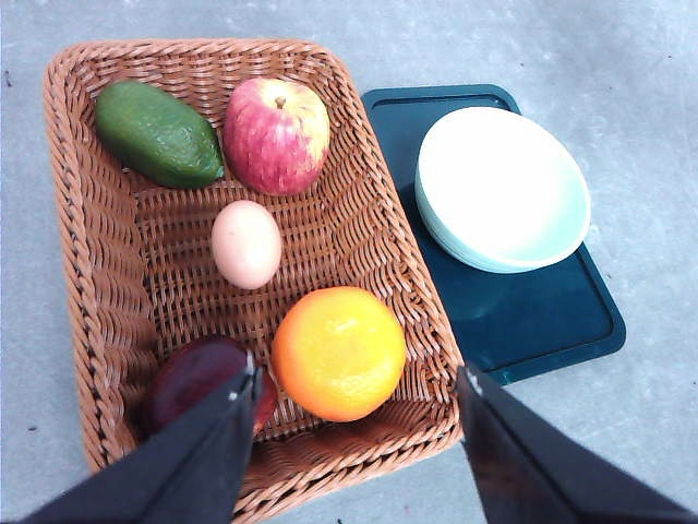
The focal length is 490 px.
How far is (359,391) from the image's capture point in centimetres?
26.7

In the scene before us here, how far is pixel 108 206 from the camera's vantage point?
0.303 metres

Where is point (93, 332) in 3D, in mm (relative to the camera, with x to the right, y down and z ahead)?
(-133, 35, 245)

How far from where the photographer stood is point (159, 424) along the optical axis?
24.0 cm

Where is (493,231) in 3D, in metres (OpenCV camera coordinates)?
(0.109, -0.024, 0.414)

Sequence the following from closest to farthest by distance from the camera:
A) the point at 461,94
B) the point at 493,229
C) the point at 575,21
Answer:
the point at 493,229, the point at 461,94, the point at 575,21

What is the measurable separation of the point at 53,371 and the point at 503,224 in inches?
13.31

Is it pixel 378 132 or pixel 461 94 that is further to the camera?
pixel 461 94

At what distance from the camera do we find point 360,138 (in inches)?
13.63

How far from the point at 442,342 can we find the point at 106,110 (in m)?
0.247

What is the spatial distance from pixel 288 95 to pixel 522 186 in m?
0.214

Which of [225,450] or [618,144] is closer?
[225,450]

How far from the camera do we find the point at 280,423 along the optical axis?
306 mm

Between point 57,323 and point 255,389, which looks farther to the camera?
point 57,323

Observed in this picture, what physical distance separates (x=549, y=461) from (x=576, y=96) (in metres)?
0.529

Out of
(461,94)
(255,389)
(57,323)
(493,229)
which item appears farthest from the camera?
(461,94)

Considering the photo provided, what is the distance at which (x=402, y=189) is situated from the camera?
16.39 inches

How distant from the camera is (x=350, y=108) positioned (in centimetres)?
35.4

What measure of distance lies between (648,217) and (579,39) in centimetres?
23.3

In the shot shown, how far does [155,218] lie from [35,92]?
0.456ft

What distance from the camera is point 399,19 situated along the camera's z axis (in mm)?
506

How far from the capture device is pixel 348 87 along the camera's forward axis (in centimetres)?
36.1

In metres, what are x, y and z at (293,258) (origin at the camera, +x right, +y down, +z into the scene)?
(-0.049, -0.002, 0.352)
